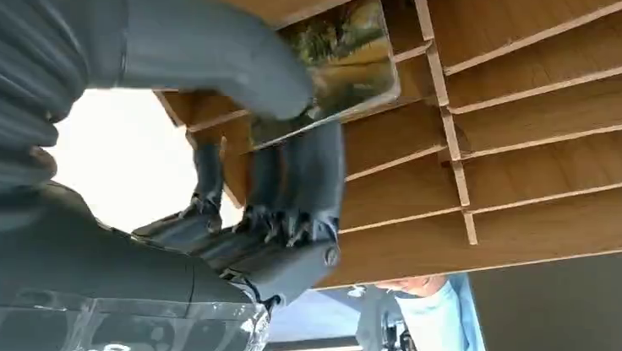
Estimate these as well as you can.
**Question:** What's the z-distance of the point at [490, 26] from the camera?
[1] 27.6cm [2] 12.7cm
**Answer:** 2

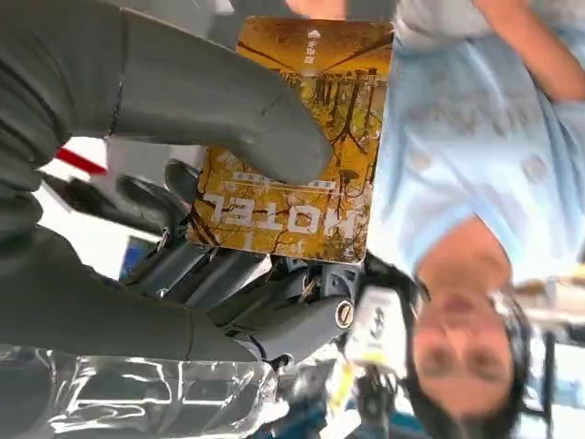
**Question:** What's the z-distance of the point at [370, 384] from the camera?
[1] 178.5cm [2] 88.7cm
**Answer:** 1

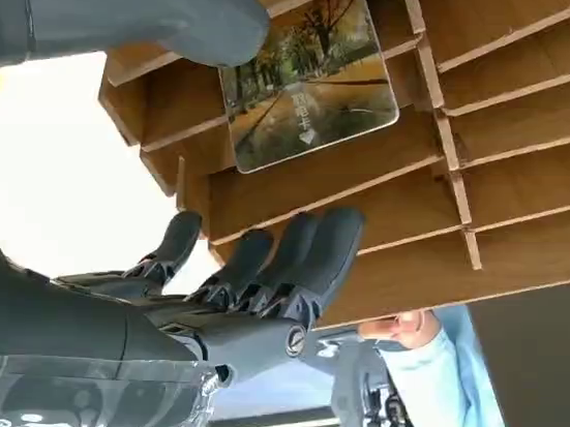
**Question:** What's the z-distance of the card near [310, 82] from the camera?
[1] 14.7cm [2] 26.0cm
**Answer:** 1

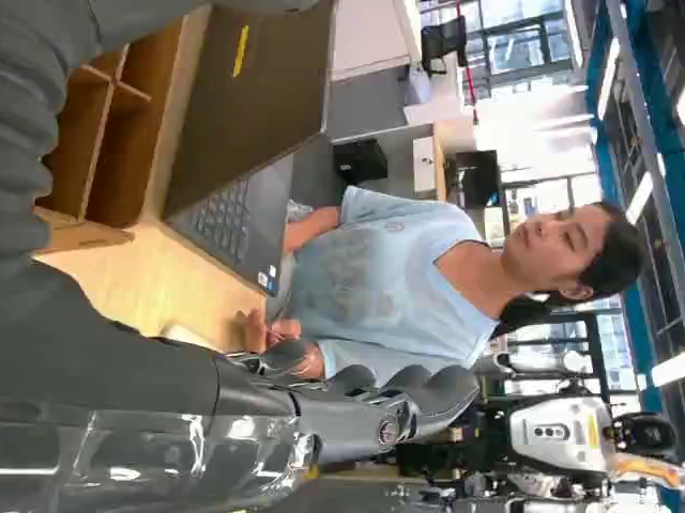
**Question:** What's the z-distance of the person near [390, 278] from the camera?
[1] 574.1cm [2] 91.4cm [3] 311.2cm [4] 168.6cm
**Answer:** 2

